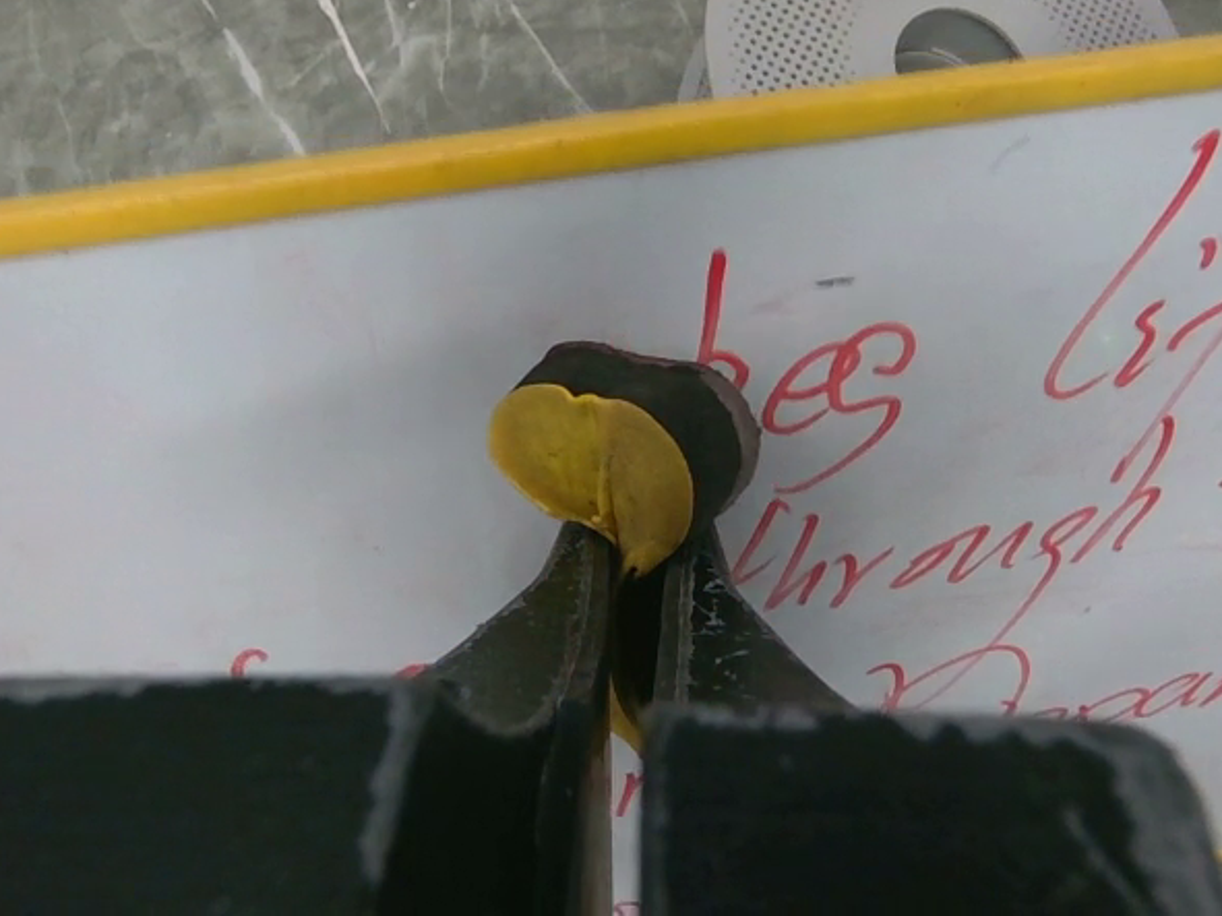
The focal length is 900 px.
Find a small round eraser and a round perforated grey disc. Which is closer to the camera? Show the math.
Small round eraser: pixel (596, 458), depth: about 12.1 cm
Round perforated grey disc: pixel (815, 9), depth: about 32.8 cm
Comparison: 12.1 < 32.8
Closer to the camera: small round eraser
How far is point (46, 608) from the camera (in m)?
0.15
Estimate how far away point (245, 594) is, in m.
0.16
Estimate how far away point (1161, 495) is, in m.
0.17
